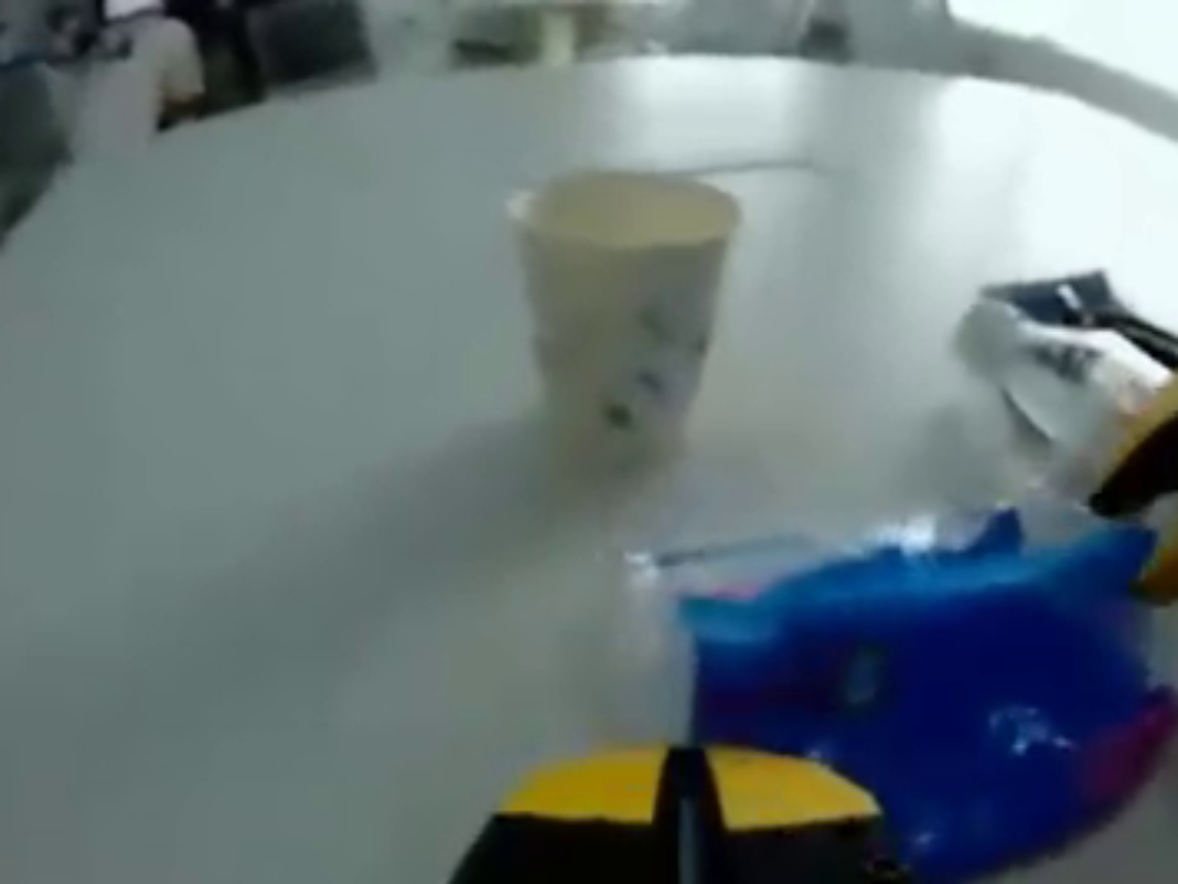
in this photo, which way does the blue plastic packet have to slide to end up at the paper cup: right or left? Answer: left
The gripper's maximum opening is 35mm. Is the paper cup too wide to go between the fingers? (yes/no) Answer: yes
Relative to the photo, should the blue plastic packet be pushed down or up so it arrives at the paper cup? Answer: up
From the camera's viewpoint, does the paper cup sit closer or farther than the blue plastic packet? Answer: farther
